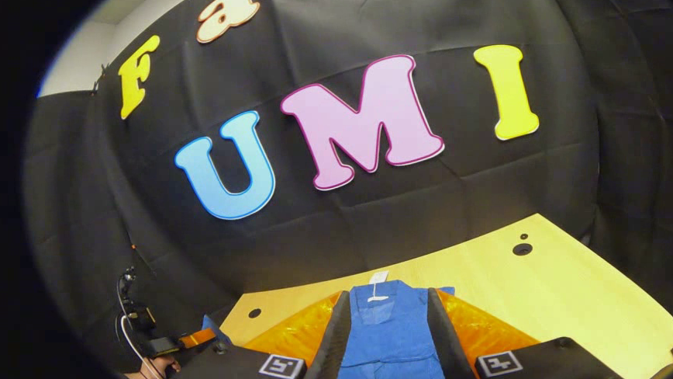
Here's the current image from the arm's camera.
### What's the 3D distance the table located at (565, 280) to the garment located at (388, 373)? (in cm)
About 42.4 cm.

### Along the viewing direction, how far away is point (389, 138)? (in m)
About 0.594 m.

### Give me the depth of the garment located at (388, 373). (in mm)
About 315 mm.

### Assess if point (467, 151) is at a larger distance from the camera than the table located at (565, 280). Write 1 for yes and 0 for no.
1

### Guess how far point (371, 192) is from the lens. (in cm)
About 65.2 cm.

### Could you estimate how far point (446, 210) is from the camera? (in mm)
About 644 mm.

